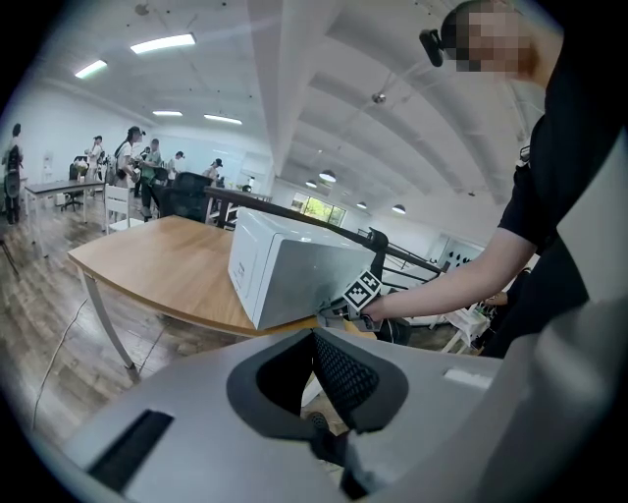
Could you estimate how far pixel (241, 166) is from the camera (m)?
It's about 4.32 metres away.
I'm trying to figure out if pixel (208, 277) or pixel (271, 139) is closer to the camera. Which?
Pixel (208, 277) is nearer the lens.
Need the camera-distance difference: pixel (224, 255) minus pixel (417, 307). Report lengths in m.
Estimated 0.34 metres.
Is pixel (365, 137) or is pixel (266, 180) the farther one from the camera?
Pixel (266, 180), it's more distant.
For the log: distance between pixel (271, 139) and pixel (241, 166) (m)?
Approximately 2.56 metres.
